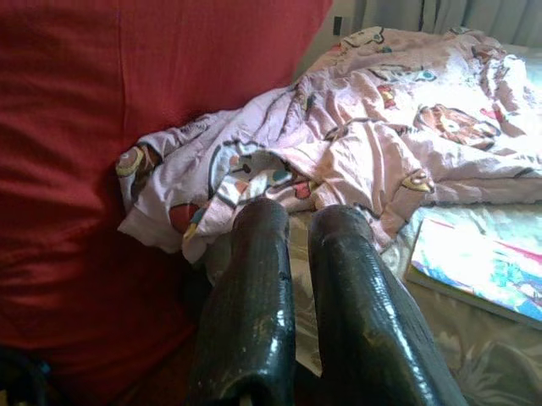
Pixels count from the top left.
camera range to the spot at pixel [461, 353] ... 47.7cm
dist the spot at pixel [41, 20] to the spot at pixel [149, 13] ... 13.9cm
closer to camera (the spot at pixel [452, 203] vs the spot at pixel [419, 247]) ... the spot at pixel [419, 247]
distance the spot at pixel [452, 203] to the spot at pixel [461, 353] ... 28.8cm
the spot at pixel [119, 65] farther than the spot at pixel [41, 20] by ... 10.5cm
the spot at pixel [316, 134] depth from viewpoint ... 81.2cm
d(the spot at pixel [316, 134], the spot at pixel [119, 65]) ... 46.9cm
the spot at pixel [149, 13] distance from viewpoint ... 45.5cm
